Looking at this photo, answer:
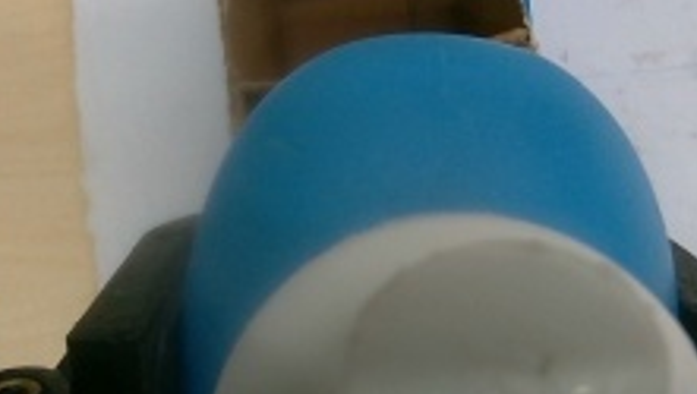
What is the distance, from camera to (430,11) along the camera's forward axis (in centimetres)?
38.1

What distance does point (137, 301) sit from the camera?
0.078m

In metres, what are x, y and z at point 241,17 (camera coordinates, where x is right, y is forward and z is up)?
(-0.040, 0.254, 0.066)

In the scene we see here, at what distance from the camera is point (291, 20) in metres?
0.385

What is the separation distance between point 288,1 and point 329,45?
1.33 inches

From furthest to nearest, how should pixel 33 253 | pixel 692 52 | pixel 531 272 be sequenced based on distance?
pixel 33 253 → pixel 692 52 → pixel 531 272

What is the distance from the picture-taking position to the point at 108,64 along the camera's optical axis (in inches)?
15.78

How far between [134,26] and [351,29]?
0.128m

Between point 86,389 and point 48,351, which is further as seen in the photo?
point 48,351

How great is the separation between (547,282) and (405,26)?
1.112 feet

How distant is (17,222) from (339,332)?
1.364 feet

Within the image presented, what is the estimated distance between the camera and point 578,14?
1.250 ft

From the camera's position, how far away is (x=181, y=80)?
1.304 feet

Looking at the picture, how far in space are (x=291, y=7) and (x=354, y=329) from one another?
0.349 meters

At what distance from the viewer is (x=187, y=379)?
3.04 inches

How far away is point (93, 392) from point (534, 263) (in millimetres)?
47

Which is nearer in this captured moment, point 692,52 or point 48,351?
point 692,52

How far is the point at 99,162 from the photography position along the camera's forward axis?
404mm

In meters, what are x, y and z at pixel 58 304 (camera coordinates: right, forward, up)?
(-0.181, 0.419, -0.067)

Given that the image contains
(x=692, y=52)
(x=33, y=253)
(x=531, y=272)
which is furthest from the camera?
(x=33, y=253)

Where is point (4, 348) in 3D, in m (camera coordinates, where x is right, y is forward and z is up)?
(-0.218, 0.423, -0.096)

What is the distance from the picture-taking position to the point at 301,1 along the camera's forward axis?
38.5 cm

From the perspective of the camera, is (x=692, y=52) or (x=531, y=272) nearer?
(x=531, y=272)
